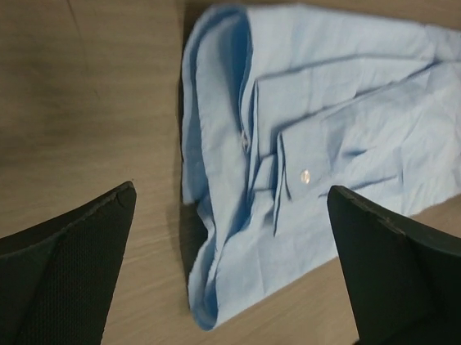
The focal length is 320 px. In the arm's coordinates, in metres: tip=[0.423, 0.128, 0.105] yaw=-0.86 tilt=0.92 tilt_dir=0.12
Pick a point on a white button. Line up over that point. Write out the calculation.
White button: pixel (305, 175)
Where the gripper would land: (163, 163)
Offset right in the image ≈ 0.120 m
Offset up in the image ≈ -0.022 m
Image right, in the arm's axes = (cos(yaw), sin(yaw)) = (cos(-0.86), sin(-0.86)) = (0.652, -0.758)
Image up, in the arm's axes = (-sin(yaw), cos(yaw)) = (0.758, 0.652)
Move = offset right × image right + offset up × image up = 0.120 × (0.652, -0.758) + (-0.022) × (0.758, 0.652) = (0.062, -0.105) m
Goal = tip + move = (0.423, 0.128) + (0.062, -0.105) = (0.485, 0.023) m
Length of the move = √(0.062² + (-0.105)²) = 0.122 m
Lined up before moving (within 0.02 m)? 0.122 ≥ 0.02, so no
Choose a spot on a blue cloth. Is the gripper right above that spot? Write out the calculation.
Blue cloth: pixel (309, 99)
Where the gripper would land: (163, 163)
Offset right in the image ≈ 0.125 m
Offset up in the image ≈ 0.043 m
Image right, in the arm's axes = (cos(yaw), sin(yaw)) = (cos(-0.86), sin(-0.86)) = (0.652, -0.758)
Image up, in the arm's axes = (-sin(yaw), cos(yaw)) = (0.758, 0.652)
Move = offset right × image right + offset up × image up = 0.125 × (0.652, -0.758) + 0.043 × (0.758, 0.652) = (0.114, -0.067) m
Goal = tip + move = (0.423, 0.128) + (0.114, -0.067) = (0.537, 0.061) m
Length of the move = √(0.114² + (-0.067)²) = 0.132 m
Lined up (within 0.02 m)? 0.132 ≥ 0.02, so no
